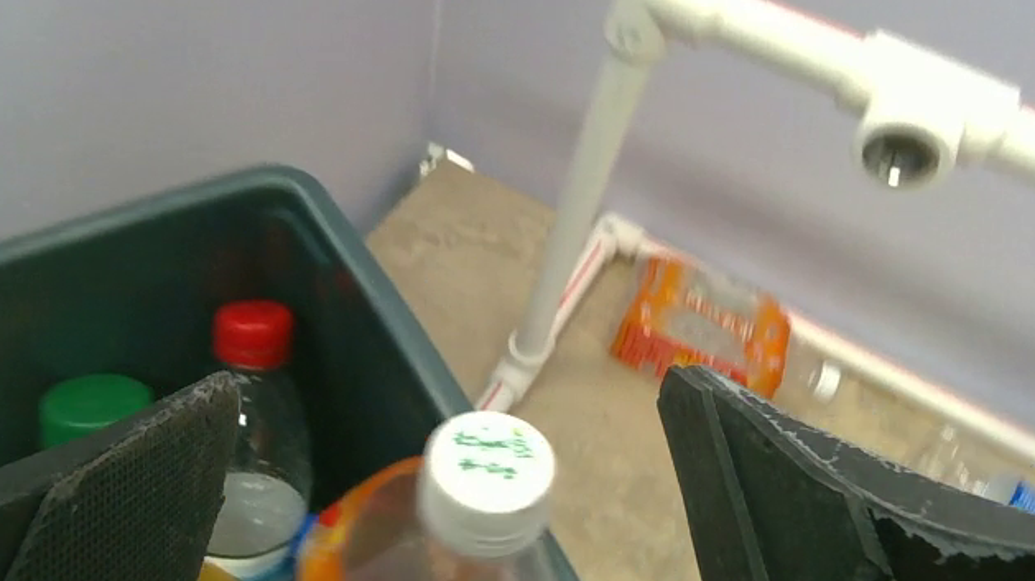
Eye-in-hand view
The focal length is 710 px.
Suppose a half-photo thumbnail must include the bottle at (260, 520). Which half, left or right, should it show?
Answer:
Left.
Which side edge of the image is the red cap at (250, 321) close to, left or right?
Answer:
Left.
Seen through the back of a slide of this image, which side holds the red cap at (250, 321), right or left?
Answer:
Right.
